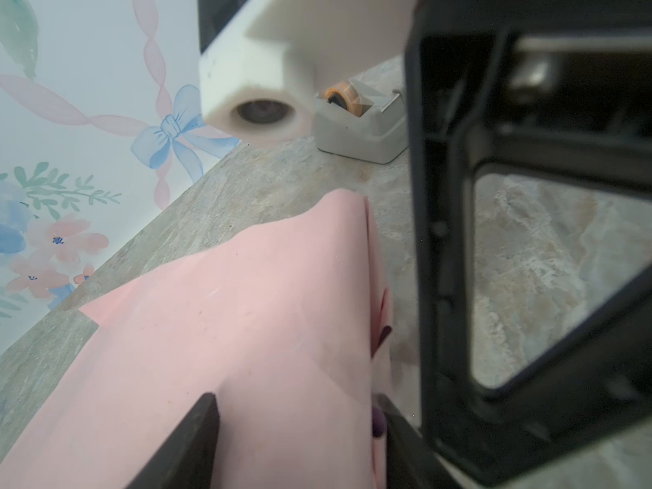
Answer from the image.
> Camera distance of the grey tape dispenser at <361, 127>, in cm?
26.2 centimetres or so.
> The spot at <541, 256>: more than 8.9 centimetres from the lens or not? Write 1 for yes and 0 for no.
1
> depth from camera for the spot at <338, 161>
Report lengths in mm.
It's roughly 300 millimetres from the lens.
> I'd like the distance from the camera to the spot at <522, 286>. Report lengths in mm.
Looks like 153 millimetres.
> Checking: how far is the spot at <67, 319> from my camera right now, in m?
Estimated at 0.338 metres.
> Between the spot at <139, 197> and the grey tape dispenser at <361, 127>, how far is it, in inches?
My estimate is 14.9 inches.
